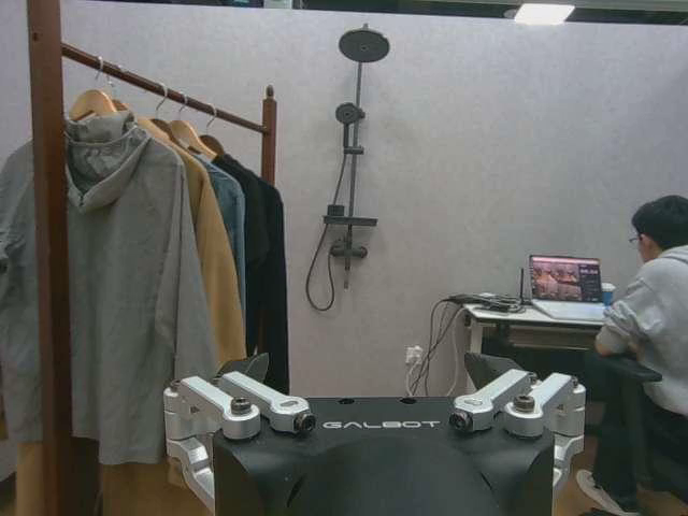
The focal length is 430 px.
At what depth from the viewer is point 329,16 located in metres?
2.21

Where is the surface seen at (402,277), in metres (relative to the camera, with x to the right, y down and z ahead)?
(0.312, 0.078, 2.334)

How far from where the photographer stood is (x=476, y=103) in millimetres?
2226

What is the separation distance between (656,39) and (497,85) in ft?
2.71

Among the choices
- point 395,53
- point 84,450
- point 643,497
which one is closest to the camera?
point 84,450

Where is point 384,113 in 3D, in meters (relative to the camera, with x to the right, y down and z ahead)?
(0.206, -0.798, 2.250)

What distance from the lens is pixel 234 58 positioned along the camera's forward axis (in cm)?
225.4

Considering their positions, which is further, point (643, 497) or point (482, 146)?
point (482, 146)

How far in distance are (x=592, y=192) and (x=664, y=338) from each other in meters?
1.20

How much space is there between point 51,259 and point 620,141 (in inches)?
99.91

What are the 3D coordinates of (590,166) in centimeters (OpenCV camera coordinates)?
(130.0, -51.8, 223.5)

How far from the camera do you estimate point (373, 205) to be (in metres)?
2.30

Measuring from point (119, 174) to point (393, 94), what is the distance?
1.75 meters

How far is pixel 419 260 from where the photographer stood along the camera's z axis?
2321 millimetres

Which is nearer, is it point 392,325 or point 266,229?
point 266,229

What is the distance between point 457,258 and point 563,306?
57.5cm

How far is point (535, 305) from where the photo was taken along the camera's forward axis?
201.6 cm

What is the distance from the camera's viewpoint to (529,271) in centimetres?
230.4

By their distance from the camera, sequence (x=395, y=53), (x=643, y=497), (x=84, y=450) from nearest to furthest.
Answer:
1. (x=84, y=450)
2. (x=643, y=497)
3. (x=395, y=53)

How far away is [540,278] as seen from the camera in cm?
209.9

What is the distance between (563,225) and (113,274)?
2190 millimetres

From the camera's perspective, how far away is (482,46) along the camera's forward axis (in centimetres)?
219.5

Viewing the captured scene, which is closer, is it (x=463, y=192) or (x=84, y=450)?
(x=84, y=450)
